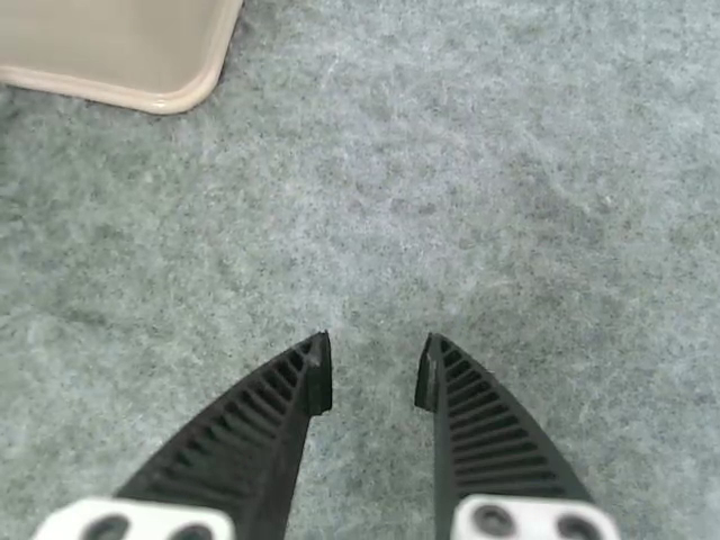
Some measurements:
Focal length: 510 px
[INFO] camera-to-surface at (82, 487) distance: 5.8 in
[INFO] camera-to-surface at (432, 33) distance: 7.9 in
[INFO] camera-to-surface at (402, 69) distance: 7.7 in
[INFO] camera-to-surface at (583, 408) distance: 6.2 in
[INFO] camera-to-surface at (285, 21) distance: 7.9 in
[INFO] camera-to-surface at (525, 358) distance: 6.4 in
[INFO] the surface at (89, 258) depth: 6.6 in
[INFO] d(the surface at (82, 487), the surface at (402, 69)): 6.9 in
